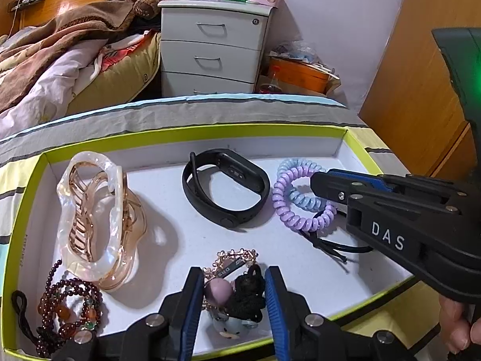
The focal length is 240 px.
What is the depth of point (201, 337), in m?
0.118
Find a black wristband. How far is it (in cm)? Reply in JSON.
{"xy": [246, 173], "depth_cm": 17.6}
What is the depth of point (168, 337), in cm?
7.2
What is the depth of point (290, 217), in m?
0.166
